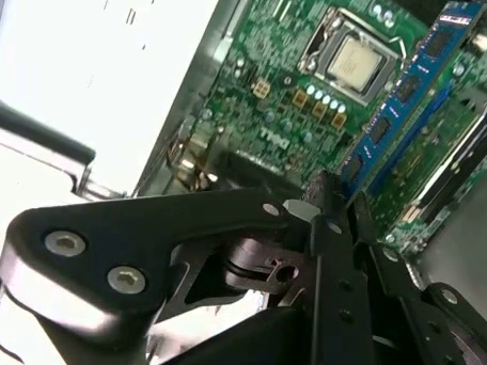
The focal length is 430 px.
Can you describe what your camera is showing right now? A black gripper reaches over a green circuit board with a square metallic chip in a socket and a blue memory module standing beside it.
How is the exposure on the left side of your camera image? Very bright and overexposed
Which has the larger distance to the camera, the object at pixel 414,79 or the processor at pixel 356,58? The processor.
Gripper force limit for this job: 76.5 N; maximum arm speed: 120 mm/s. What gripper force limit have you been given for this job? 76.5 N
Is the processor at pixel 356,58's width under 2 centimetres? No.
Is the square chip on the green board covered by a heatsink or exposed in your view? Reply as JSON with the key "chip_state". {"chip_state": "exposed"}
